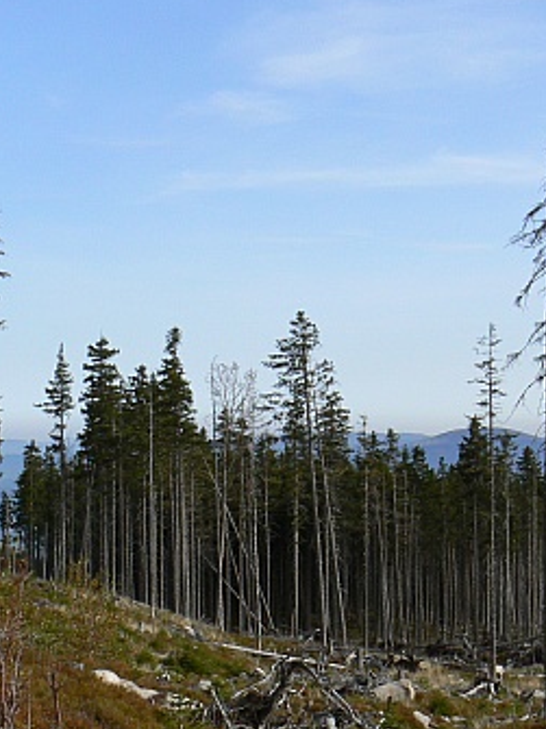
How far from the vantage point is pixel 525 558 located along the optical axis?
6617cm

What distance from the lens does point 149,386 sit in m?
43.3

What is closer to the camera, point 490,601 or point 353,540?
point 490,601

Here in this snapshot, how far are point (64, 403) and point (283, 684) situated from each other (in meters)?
41.2

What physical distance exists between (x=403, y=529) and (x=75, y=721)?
49.9m

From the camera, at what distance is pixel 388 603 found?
1934 inches

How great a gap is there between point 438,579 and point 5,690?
2644 inches

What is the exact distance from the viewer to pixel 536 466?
177 feet

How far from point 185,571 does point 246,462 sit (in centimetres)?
890

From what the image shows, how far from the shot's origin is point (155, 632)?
2910 cm

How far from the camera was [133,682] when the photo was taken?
1879 centimetres

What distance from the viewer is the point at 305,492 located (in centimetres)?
5565

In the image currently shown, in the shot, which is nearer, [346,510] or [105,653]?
[105,653]

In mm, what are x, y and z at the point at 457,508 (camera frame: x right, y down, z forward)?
(10551, 8214, 58016)

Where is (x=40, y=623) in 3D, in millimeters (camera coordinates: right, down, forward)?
(-4702, 5238, 20618)

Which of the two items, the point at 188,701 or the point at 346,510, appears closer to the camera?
the point at 188,701

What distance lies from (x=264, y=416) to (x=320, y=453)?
2830 millimetres

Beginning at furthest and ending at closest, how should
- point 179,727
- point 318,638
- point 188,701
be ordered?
point 318,638, point 188,701, point 179,727

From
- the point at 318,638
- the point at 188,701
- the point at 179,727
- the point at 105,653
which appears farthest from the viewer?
the point at 318,638

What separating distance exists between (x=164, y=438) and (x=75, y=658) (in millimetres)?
26863

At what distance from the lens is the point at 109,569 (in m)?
59.4

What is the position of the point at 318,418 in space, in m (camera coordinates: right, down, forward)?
(1.92, 2.32, 43.12)

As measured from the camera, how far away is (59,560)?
2302 inches
